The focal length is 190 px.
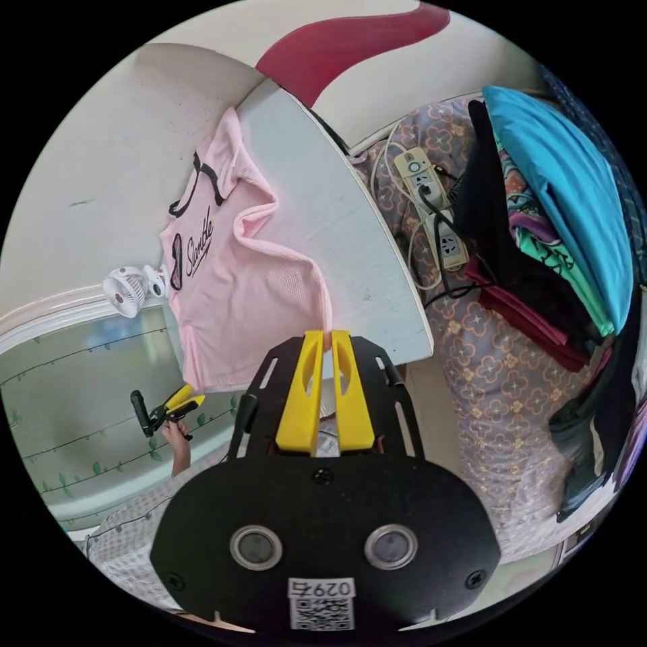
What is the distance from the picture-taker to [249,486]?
1.58 inches

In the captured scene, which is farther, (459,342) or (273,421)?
(459,342)

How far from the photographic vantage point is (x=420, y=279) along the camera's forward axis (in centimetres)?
31.9

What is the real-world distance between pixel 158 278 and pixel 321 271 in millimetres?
645

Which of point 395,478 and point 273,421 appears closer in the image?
point 395,478

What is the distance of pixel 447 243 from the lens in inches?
9.59

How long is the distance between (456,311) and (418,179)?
0.770ft

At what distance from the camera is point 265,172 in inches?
6.93

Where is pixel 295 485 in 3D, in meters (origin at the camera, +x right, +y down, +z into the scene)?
(-0.007, 0.044, 0.042)

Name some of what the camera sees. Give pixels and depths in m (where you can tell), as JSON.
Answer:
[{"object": "shirt", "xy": [236, 269]}, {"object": "power strip", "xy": [454, 255], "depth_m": 0.243}]

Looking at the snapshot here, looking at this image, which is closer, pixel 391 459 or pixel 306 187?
pixel 391 459

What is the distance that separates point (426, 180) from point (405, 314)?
0.874 ft

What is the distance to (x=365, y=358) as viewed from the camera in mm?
93

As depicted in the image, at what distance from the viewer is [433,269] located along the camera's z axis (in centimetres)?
29.4

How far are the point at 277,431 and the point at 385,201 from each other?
39.8 centimetres

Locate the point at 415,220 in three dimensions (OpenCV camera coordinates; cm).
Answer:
(17.1, -19.3, 28.1)

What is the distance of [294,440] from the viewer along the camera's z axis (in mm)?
59

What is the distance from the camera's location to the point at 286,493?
0.039m
